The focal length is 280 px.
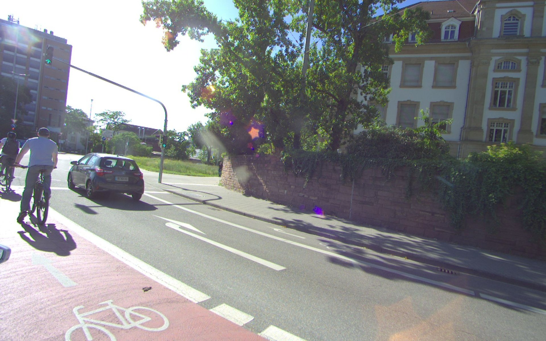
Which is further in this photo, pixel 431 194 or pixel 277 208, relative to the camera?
pixel 277 208

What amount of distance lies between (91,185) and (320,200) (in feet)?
28.1

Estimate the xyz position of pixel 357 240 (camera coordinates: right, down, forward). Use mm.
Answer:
(2371, 1712, 7967)

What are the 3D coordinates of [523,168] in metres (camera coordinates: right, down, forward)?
(7.08, -0.26, 7.97)

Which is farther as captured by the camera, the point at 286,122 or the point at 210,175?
the point at 210,175

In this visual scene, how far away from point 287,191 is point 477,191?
774cm

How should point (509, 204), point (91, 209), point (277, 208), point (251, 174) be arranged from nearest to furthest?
point (91, 209), point (509, 204), point (277, 208), point (251, 174)

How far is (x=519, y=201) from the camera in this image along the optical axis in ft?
26.5

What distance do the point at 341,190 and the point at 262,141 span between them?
897cm

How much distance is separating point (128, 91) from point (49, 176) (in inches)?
491

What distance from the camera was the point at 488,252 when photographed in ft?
26.5

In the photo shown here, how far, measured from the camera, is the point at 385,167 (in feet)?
34.0

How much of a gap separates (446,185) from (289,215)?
216 inches

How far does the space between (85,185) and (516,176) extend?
44.1ft

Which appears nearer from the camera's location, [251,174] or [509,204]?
[509,204]

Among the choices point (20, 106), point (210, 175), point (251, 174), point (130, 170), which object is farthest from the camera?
point (20, 106)

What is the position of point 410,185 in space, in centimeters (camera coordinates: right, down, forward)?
(471, 26, 972)

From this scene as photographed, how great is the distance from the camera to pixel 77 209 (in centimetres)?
750

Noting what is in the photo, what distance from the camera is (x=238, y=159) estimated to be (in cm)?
1884

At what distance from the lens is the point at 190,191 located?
15642 millimetres

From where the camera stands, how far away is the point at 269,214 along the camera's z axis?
35.1 ft

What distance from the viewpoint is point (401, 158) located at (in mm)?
10250

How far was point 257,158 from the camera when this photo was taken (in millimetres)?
16390
